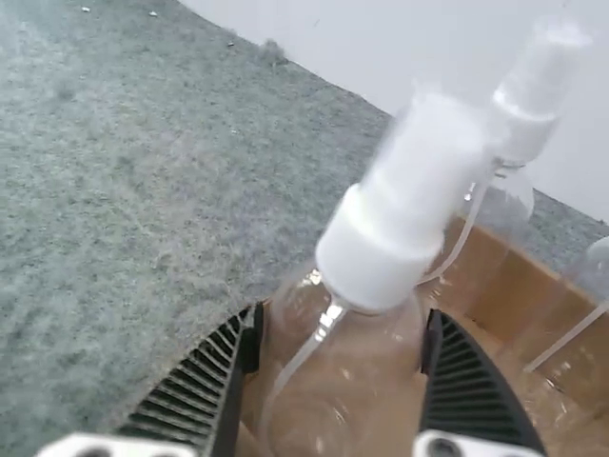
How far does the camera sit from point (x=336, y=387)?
That's 10.4 cm.
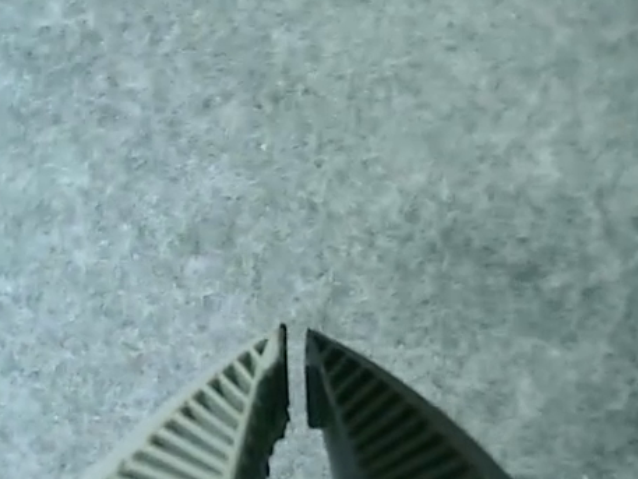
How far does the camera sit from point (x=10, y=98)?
That's 22.9 cm.
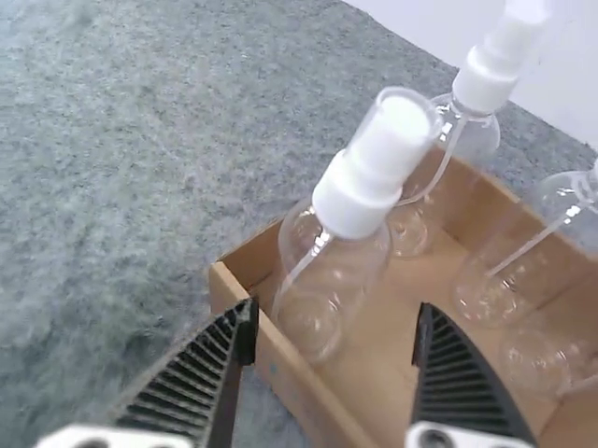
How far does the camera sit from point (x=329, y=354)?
That's 21.8 cm.
